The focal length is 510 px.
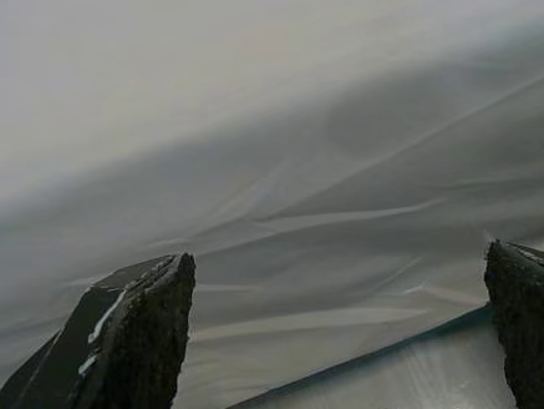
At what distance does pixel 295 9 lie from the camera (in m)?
0.175

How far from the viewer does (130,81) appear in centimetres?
17.2

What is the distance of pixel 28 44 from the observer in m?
0.182

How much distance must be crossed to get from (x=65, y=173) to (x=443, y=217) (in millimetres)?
157

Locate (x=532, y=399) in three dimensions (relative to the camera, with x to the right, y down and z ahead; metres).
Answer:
(0.044, 0.033, 0.082)

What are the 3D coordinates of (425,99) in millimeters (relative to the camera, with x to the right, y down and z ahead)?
(54, -36, 175)

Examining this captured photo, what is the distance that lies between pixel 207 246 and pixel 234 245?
0.036ft

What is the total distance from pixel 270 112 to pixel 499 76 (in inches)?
3.22

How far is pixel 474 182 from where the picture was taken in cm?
21.2

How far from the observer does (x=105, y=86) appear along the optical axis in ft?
0.563

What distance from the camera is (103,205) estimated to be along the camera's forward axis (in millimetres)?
175

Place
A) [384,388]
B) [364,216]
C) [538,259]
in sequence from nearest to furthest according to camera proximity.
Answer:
[538,259] < [364,216] < [384,388]

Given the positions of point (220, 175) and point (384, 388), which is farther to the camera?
point (384, 388)

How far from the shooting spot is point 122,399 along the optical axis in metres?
0.069

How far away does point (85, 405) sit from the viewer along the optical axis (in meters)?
0.061

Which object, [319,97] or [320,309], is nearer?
[319,97]

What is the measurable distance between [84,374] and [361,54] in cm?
13.7

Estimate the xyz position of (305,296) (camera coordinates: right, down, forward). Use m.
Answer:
(0.017, 0.044, 0.243)

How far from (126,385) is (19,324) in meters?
0.154

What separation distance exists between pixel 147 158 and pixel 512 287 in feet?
0.394

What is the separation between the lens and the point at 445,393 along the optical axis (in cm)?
50.6

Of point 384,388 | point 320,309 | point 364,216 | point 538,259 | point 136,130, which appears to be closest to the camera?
point 538,259

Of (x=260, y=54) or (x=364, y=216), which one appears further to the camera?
(x=364, y=216)
